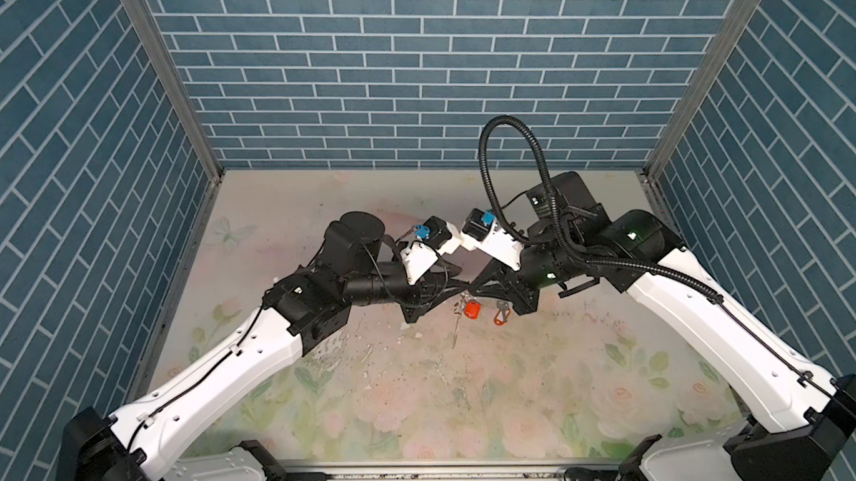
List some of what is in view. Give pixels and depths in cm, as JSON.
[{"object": "key with red tag", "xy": [501, 318], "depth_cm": 95.7}, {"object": "black corrugated cable hose", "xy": [592, 262], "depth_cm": 50.3}]
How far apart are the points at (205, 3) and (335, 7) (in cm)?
26.0
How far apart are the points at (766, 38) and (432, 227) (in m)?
0.80
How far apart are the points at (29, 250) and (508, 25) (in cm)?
91.7
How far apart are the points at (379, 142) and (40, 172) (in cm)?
70.5
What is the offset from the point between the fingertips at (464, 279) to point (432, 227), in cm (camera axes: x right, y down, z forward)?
-5.1, -8.1, -10.3
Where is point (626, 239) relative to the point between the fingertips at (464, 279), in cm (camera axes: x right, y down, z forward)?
15.1, -7.2, -19.7
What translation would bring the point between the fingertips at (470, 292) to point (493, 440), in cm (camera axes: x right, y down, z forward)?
5.5, 28.5, 12.4
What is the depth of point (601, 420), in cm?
83.8
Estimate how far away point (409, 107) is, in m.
1.11
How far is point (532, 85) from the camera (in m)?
1.07
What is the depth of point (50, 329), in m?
0.71
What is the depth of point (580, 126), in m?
1.16
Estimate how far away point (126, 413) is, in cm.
42.0
